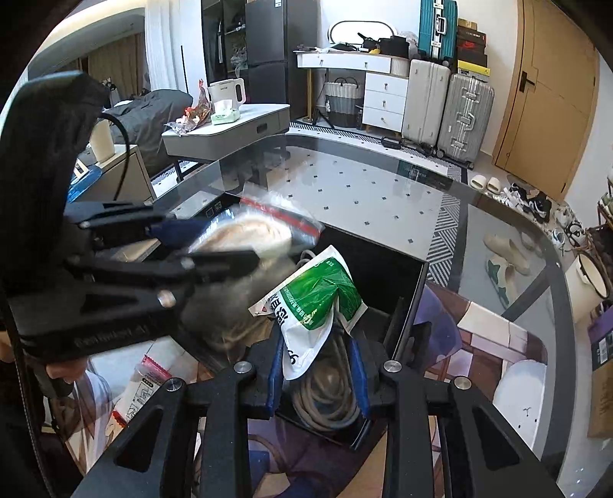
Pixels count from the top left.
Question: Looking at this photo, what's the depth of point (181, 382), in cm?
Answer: 6.4 cm

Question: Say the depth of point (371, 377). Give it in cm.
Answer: 7.6 cm

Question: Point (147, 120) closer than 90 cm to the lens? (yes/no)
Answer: no

